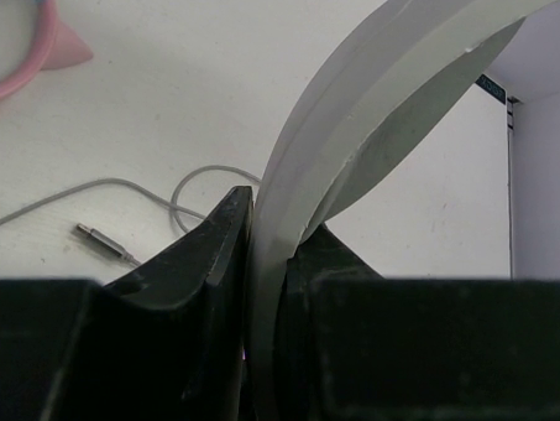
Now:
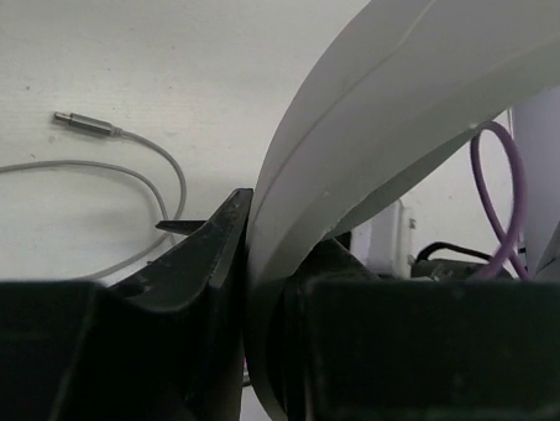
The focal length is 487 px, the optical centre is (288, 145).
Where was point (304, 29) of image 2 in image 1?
hidden
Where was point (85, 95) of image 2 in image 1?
[111, 216]
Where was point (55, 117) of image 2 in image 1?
[76, 227]
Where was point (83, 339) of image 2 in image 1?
on the gripper
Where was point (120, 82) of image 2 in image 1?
[146, 212]
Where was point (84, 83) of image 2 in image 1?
[114, 205]
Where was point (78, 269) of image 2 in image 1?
hidden
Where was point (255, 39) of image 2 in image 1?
hidden
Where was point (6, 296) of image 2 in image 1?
on the gripper
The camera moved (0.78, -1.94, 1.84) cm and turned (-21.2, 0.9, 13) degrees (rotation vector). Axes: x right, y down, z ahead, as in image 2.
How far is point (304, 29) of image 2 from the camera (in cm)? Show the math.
Match in image 1: hidden, so can't triangulate
Depth by eye ≈ 55.3 cm
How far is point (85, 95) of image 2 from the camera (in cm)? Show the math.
Match in image 1: (111, 216)
Lens distortion: small
Without the rotation = (111, 216) rotated by (21.2, -0.9, -13) degrees = (102, 75)
Shift in y = 75 − 95 = -20 px
Pixels from centre = 75 − 145 = -70 px
Depth = (focal length × move down − pixels from centre × move ahead) / shift = (487 × (-1.94) − (-70) × 1.84) / (-20) = (-944.78 − (-128.8)) / (-20) = -815.98 / (-20) = 40.8 cm
